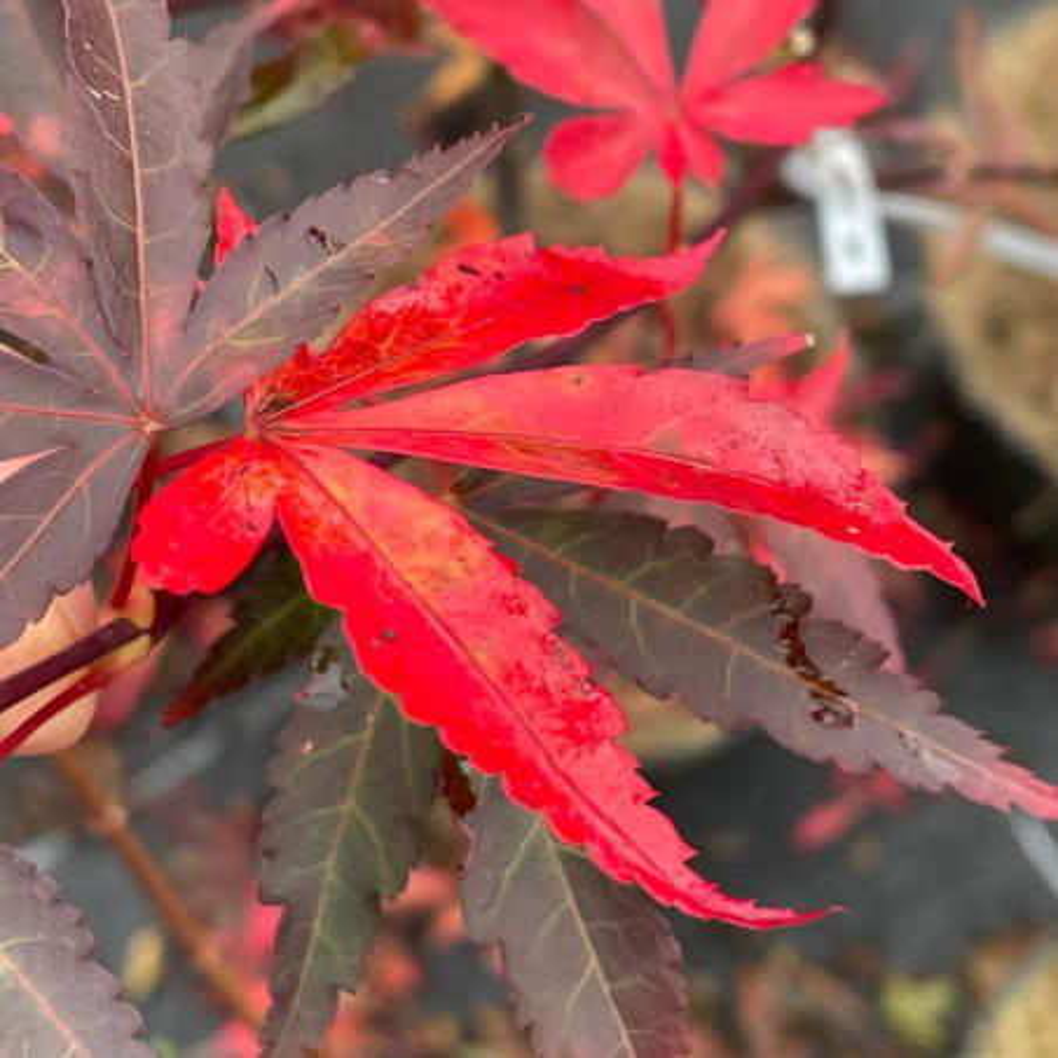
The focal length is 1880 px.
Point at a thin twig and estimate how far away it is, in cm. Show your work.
Location: (157, 885)
Endpoints: (59, 752), (256, 1028)
Span in pixels = sqrt((256 - 59)^2 + (1028 - 752)^2) = 339 px
Physical span ≈ 5.4 cm
Distance from the camera = focal length * physical span / span in pixels = 1880 * 5.4 / 339 = 29.9 cm
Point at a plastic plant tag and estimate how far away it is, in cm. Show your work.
Location: (843, 211)
Endpoints: (822, 129), (869, 293)
Span in pixels = sqrt((869 - 822)^2 + (293 - 129)^2) = 171 px
Physical span ≈ 3.1 cm
Distance from the camera = focal length * physical span / span in pixels = 1880 * 3.1 / 171 = 34.1 cm
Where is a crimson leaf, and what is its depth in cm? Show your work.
Location: (656, 450)
Endpoints: (296, 422), (970, 572)
Span in pixels = sqrt((970 - 296)^2 + (572 - 422)^2) = 690 px
Physical span ≈ 6.5 cm
Distance from the camera = focal length * physical span / span in pixels = 1880 * 6.5 / 690 = 17.7 cm
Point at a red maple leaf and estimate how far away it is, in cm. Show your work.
Location: (450, 569)
Endpoints: (246, 401), (970, 591)
Span in pixels = sqrt((970 - 246)^2 + (591 - 401)^2) = 749 px
Physical span ≈ 7.1 cm
Distance from the camera = focal length * physical span / span in pixels = 1880 * 7.1 / 749 = 17.8 cm
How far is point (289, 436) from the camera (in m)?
0.186
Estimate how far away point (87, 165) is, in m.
0.182
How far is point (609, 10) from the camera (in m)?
0.239
